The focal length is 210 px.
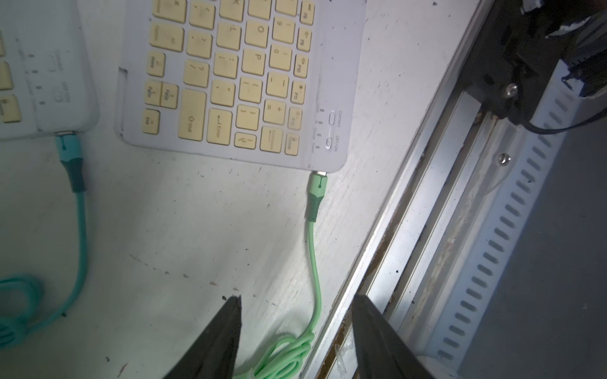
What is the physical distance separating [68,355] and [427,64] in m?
0.31

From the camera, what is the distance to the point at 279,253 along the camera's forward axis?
153 millimetres

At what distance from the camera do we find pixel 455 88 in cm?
17.0

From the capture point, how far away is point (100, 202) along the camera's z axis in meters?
0.13

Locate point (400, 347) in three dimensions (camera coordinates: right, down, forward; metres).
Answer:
(0.031, 0.046, 0.065)

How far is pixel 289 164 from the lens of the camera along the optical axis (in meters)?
0.15

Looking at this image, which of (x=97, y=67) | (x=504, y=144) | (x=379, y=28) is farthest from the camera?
(x=504, y=144)

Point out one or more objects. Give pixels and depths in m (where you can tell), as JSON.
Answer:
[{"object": "green cable", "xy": [314, 249]}, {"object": "green plug", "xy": [316, 194], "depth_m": 0.151}, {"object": "teal cable", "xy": [80, 229]}, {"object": "metal rail", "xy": [426, 229], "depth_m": 0.175}, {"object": "keyboard", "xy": [229, 82], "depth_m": 0.137}]

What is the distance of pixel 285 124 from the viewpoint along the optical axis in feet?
0.48

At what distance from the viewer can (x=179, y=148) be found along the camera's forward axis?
13.7 cm

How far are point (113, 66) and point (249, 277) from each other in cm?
15.1

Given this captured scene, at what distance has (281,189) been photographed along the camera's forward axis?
15.1cm

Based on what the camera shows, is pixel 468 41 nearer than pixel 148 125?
No

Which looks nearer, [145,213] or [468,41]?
[145,213]

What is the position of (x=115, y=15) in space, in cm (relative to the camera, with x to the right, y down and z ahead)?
(-10.8, -9.5, 12.5)

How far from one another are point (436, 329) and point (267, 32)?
24.9 cm

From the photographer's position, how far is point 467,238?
0.582 ft

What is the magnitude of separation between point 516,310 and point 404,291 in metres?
0.11
